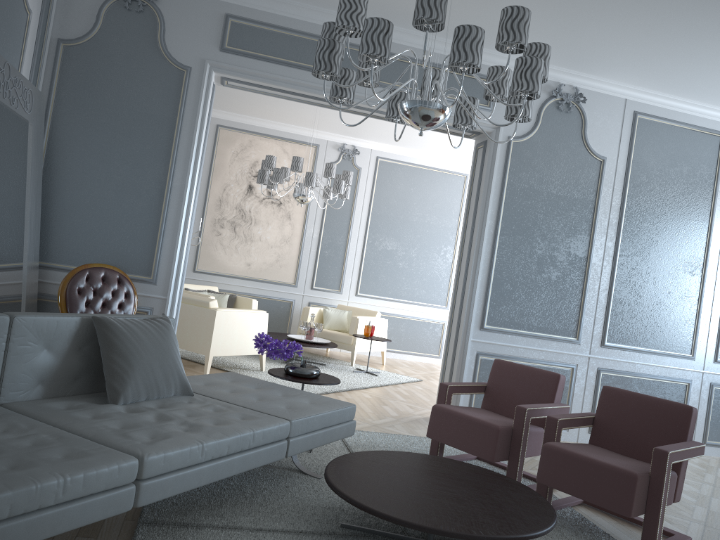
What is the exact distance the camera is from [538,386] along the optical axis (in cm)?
351

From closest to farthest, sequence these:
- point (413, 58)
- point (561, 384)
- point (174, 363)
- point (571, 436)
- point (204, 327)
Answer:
1. point (174, 363)
2. point (561, 384)
3. point (413, 58)
4. point (571, 436)
5. point (204, 327)

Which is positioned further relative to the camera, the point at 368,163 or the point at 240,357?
the point at 368,163

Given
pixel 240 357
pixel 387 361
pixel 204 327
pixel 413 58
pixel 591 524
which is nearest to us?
pixel 591 524

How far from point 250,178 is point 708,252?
5.09m

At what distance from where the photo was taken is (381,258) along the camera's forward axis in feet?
26.7

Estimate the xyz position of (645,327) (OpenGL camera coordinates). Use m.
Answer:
(2.22, -0.53, -4.86)

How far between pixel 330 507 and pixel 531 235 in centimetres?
274

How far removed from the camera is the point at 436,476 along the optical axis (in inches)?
99.3

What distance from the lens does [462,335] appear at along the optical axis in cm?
454

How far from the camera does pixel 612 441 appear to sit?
10.2 ft

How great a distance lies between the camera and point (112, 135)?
399 cm

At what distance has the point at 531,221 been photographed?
4.64 m

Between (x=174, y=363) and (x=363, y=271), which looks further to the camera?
(x=363, y=271)

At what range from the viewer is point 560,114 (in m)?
4.69

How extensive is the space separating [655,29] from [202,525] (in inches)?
144

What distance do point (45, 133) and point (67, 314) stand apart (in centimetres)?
200

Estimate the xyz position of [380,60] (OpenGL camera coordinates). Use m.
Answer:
(0.08, 0.75, -2.36)

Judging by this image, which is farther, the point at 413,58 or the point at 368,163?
the point at 368,163

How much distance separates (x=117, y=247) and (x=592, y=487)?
3.06 metres

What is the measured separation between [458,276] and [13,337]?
3.25 meters

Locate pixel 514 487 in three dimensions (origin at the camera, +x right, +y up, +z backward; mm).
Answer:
(627, -928, -2531)

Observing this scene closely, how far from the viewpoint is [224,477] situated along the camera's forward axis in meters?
2.18
